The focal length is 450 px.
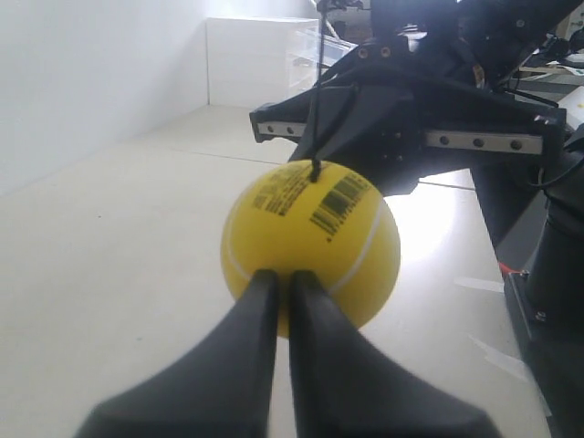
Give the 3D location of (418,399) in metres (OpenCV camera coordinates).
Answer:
(0.017, 0.027, 0.060)

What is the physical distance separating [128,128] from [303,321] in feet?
3.040

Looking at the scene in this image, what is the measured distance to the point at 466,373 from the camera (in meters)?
0.379

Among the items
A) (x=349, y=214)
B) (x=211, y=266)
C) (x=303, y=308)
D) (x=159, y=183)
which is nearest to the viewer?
(x=303, y=308)

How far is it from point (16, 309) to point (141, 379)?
0.548 ft

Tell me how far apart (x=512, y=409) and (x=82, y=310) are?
0.387 meters

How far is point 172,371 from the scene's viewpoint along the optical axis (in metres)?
0.067

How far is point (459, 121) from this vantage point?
21.1 cm

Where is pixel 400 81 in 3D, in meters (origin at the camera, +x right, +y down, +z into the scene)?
(0.053, -0.057, 0.218)

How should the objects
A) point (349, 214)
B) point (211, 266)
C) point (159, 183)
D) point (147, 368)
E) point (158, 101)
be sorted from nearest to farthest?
point (349, 214) < point (147, 368) < point (211, 266) < point (159, 183) < point (158, 101)

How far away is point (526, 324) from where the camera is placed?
0.402 m

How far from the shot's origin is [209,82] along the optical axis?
125.0 cm

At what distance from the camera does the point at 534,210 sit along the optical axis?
41.88 inches

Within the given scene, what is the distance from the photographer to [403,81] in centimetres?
21.7

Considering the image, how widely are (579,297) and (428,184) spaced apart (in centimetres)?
37.5

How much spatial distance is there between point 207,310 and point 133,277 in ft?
0.344

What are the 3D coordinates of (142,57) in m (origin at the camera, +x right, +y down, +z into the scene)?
(-0.306, -0.295, 0.940)

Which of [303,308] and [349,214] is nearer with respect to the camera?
[303,308]

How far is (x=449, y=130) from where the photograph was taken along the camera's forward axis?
0.694ft

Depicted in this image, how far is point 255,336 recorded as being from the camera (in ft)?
0.267

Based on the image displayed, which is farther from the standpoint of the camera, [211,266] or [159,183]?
[159,183]

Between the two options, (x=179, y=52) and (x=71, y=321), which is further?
(x=179, y=52)

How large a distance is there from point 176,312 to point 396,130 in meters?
0.315
